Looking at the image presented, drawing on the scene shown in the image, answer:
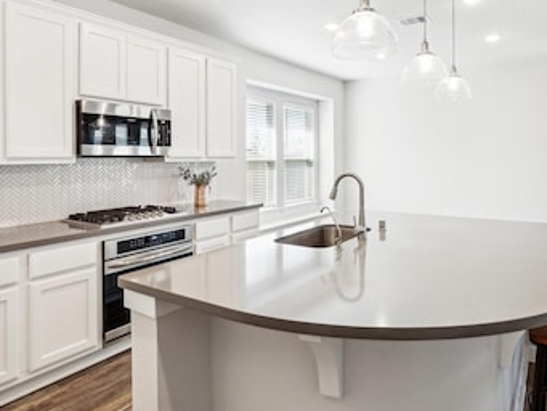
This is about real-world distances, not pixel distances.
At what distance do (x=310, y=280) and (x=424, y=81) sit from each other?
63.5 inches

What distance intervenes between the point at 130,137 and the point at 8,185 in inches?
33.0

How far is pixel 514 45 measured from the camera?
446 centimetres

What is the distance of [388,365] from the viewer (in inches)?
60.6

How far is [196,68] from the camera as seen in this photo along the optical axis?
3850mm

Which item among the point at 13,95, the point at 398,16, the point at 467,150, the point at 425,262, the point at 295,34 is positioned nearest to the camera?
the point at 425,262

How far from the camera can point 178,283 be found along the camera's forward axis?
1657 mm

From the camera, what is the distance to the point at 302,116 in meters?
6.28

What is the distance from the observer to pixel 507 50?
4.68m

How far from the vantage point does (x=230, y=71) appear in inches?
167

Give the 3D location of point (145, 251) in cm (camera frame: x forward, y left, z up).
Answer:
(318, 89, -30)

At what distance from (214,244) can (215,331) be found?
6.28ft

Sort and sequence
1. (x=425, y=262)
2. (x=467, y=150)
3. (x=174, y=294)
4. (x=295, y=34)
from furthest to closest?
(x=467, y=150), (x=295, y=34), (x=425, y=262), (x=174, y=294)

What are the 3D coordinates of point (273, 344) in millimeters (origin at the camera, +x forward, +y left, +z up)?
(1733, -11, -527)

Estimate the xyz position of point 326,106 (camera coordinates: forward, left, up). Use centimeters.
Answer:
(653, -86, 158)

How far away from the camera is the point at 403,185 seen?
633 cm

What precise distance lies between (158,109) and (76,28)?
0.83m

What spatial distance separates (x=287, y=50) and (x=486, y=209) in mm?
3412

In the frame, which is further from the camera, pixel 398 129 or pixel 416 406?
pixel 398 129

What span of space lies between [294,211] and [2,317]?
4.03 m

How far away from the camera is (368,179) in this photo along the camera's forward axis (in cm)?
663

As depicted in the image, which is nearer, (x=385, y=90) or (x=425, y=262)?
(x=425, y=262)

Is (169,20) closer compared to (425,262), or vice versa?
(425,262)
